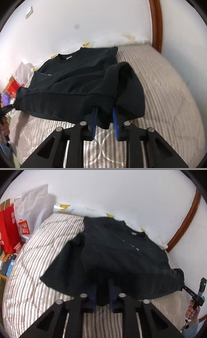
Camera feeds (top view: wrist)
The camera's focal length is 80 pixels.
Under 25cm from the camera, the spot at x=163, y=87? Yes.
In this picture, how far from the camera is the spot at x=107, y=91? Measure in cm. Roughly 13.0cm.
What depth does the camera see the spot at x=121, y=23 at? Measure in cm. Roughly 34.1cm.
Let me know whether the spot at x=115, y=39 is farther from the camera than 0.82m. No.
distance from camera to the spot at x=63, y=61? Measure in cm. Roughly 36.5cm.
